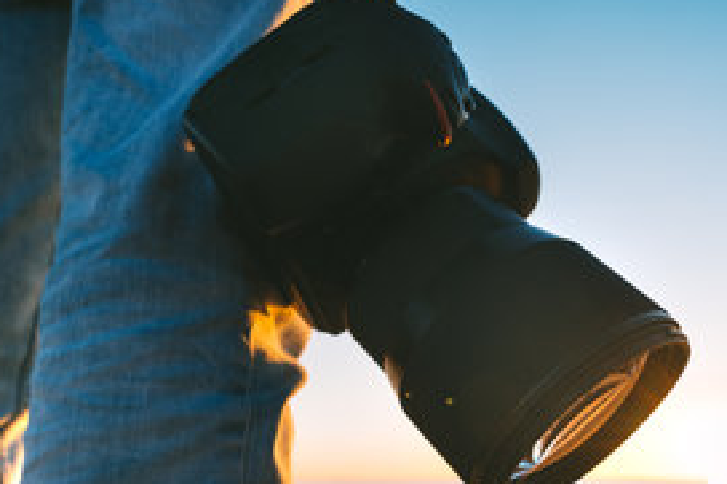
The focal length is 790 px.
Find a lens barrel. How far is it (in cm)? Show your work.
Pixel: (509, 343)
Edges: (378, 250), (632, 431)
Apparent size = √((632 − 378)² + (431 − 250)²) = 312 px
True size ≈ 10.5 cm
Distance = focal length × true size ÷ apparent size = 790 × 10.5 ÷ 312 = 26.6 cm
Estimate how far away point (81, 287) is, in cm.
27.1
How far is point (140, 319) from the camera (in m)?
0.262
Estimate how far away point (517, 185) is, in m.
0.337
